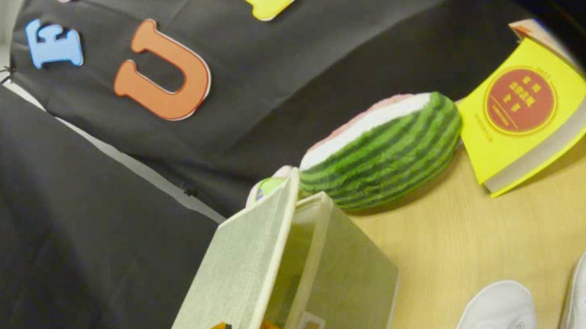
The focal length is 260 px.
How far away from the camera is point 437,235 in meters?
0.304

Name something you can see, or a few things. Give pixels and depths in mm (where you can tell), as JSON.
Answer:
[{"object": "yellow book", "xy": [524, 121]}, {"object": "pale wooden desk", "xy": [467, 247]}, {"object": "plush watermelon slice", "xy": [387, 149], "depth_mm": 335}, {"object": "light fabric storage box", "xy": [342, 296], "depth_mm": 196}]

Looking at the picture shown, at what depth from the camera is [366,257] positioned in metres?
0.244

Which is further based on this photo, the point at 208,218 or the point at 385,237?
the point at 208,218

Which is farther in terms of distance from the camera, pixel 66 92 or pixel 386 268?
pixel 66 92

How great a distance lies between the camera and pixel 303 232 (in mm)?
218

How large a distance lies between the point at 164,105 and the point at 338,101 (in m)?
0.502

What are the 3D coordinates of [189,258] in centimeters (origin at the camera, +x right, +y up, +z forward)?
(-36.7, -38.0, 82.7)

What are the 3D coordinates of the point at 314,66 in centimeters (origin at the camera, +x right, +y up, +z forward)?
(5.9, 26.2, 56.0)

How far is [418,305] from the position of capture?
24.1 centimetres

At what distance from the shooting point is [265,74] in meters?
0.602

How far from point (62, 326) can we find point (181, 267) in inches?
20.99

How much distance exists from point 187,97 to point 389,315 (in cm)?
73.7

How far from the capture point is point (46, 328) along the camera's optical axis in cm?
37.4

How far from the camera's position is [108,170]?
0.805m

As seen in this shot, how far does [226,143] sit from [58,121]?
0.776 metres

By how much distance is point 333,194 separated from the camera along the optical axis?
0.402 metres
